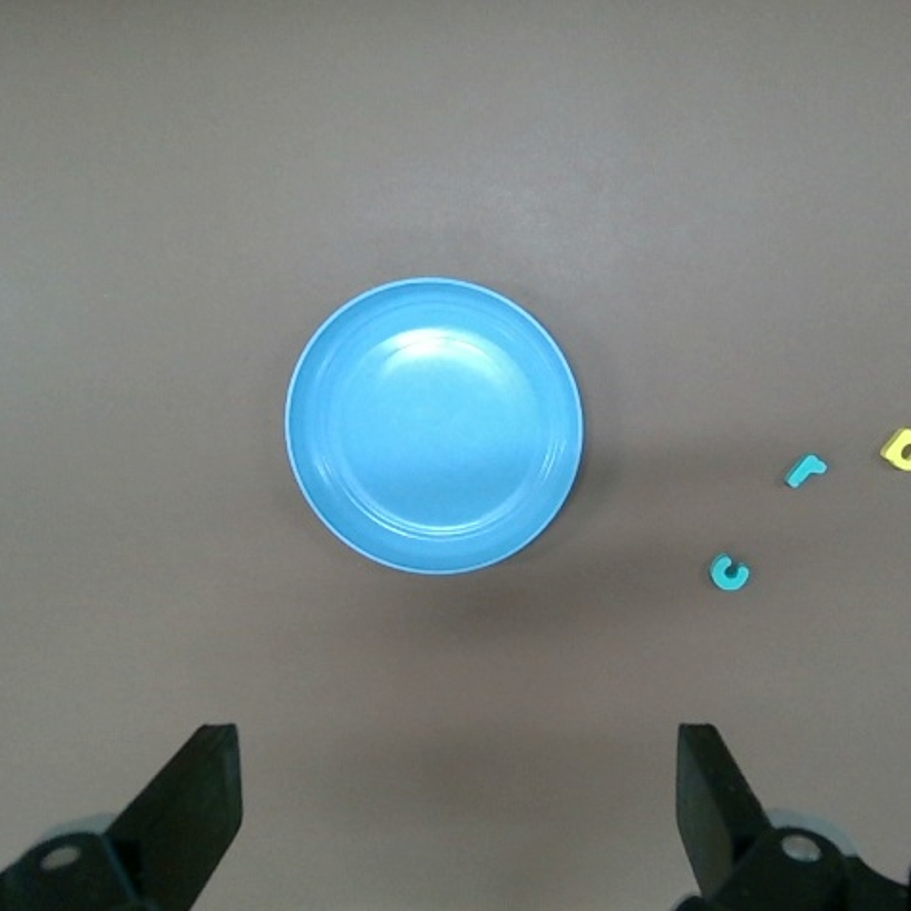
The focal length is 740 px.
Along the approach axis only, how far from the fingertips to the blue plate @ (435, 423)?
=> About 34.8cm
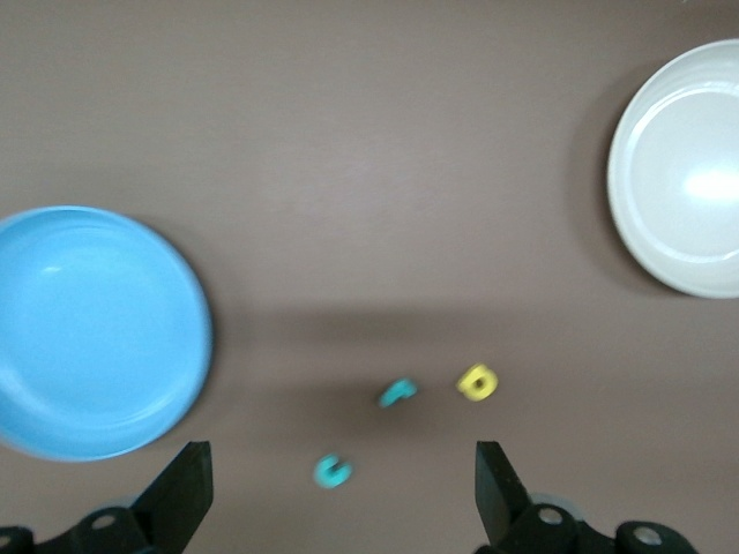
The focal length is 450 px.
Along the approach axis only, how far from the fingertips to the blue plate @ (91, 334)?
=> About 19.5cm
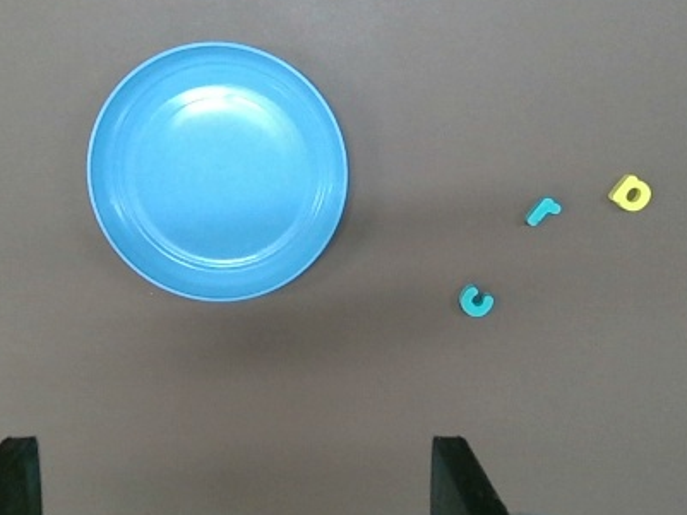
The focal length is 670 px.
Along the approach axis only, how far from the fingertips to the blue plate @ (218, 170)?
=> About 35.9cm
